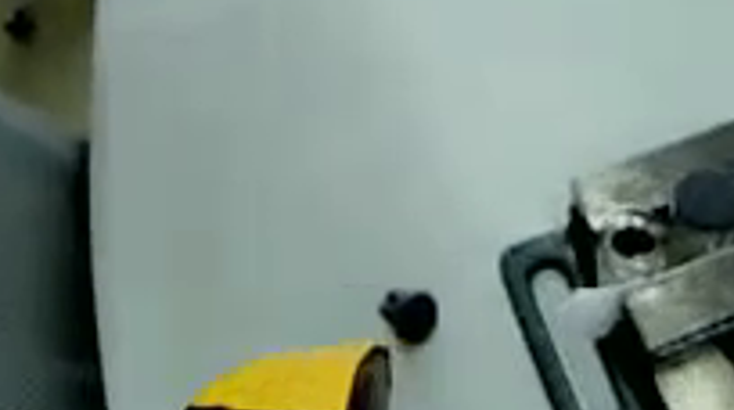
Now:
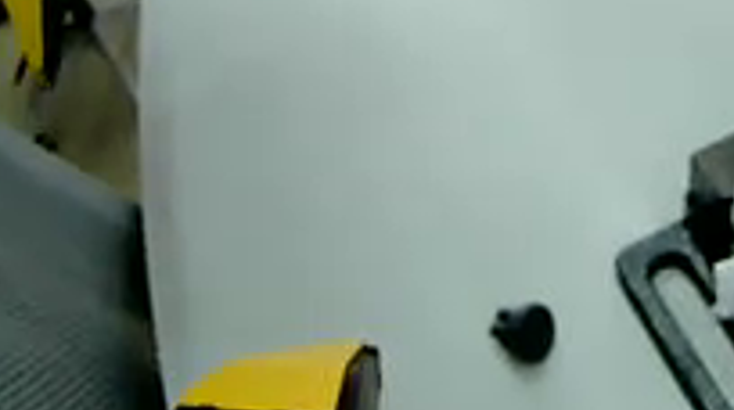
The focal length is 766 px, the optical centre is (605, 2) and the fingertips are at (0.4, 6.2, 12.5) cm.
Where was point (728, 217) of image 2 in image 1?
[594, 249]
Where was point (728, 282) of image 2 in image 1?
[582, 310]
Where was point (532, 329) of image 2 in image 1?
[417, 314]
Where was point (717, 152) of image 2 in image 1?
[596, 180]
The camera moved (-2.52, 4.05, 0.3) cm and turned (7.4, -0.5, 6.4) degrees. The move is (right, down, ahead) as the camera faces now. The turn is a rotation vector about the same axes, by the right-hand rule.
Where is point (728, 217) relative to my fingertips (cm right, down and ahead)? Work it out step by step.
Same point in image 1: (594, 249)
Lens distortion: small
Without the rotation = (594, 249) rotated by (-7.4, 0.5, -6.4) degrees = (635, 363)
Shift in y = 363 - 217 = 146 px
Pixels from centre = 363 - 2 = 361 px
Depth = (focal length × move down - pixels from centre × move ahead) / shift = (766 × 4.05 - 361 × 0.3) / 146 = (3102.3 - 108.3) / 146 = 2994 / 146 = 20.5 cm
Right of the camera ≈ 3.4 cm
Down from the camera ≈ 6.0 cm
From the fingertips = (right, down, depth) - fingertips = (3.4, 6.0, 20.5) - (0.4, 6.2, 12.5) = (3.0, -0.2, 8.0) cm
If I closed now, would that point be between the fingertips? no
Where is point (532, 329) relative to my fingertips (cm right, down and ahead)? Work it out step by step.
Same point in image 1: (417, 314)
Lens distortion: too large to triangulate
Estimated depth ≈ 21.3 cm
Right of the camera ≈ -2.2 cm
Down from the camera ≈ 9.7 cm
From the fingertips = (right, down, depth) - fingertips = (-2.2, 9.7, 21.3) - (0.4, 6.2, 12.5) = (-2.6, 3.5, 8.8) cm
If I closed now, would that point be between the fingertips? no
